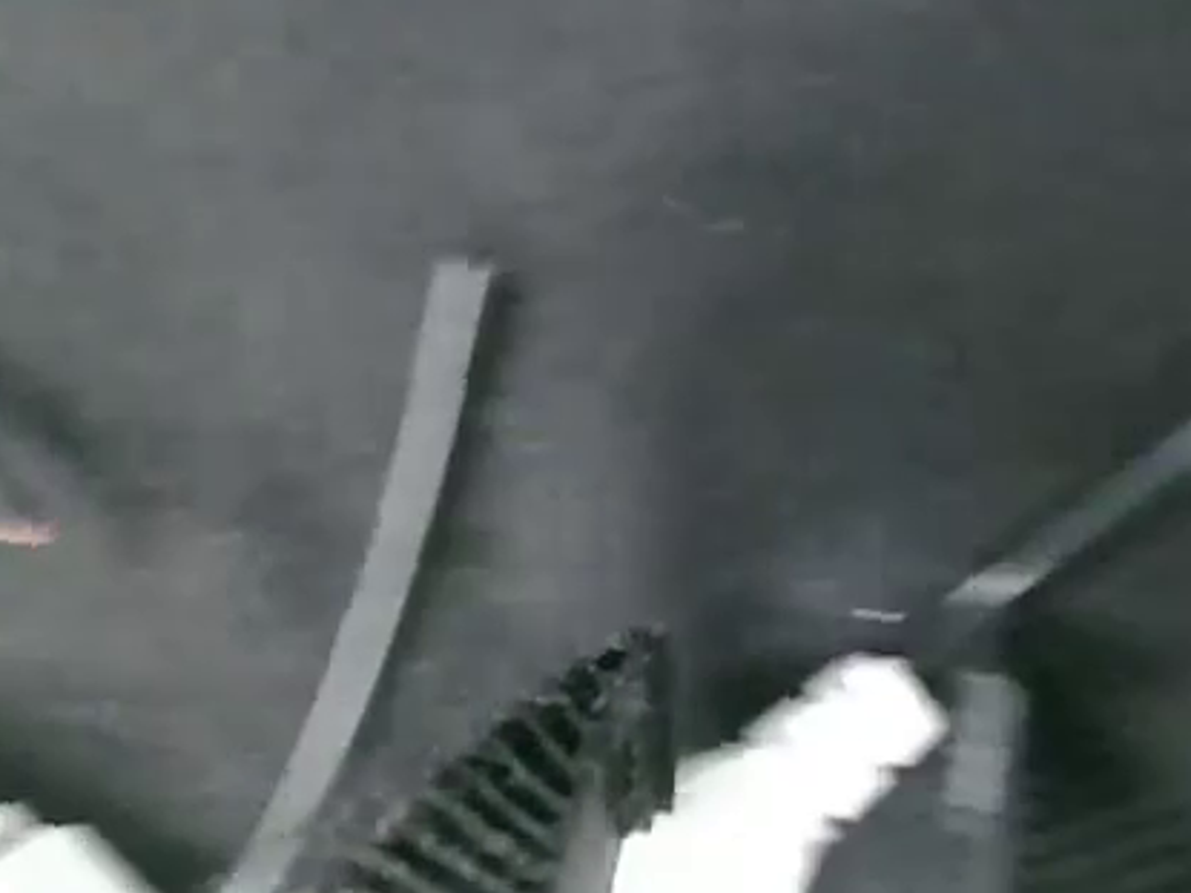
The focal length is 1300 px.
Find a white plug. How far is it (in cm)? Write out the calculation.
Position in the image: (710, 888)
Opposite edges: (677, 782), (810, 882)
Size in the image = sqrt((810 - 677)^2 + (882 - 782)^2) = 166 px
True size: about 1.5 cm
Distance from the camera = focal length * true size / size in the image = 1300 * 1.5 / 166 = 11.7 cm
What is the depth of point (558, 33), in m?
0.10
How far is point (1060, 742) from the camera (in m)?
0.11
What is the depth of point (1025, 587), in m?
0.11
